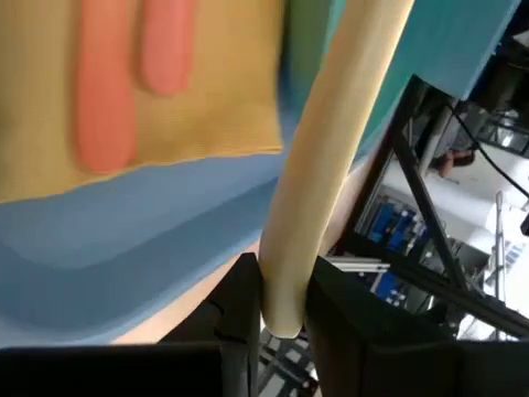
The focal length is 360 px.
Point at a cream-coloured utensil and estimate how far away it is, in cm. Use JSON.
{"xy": [334, 145], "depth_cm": 8.0}
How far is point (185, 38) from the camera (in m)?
0.108
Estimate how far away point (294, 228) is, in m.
0.084
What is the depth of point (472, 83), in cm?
18.9
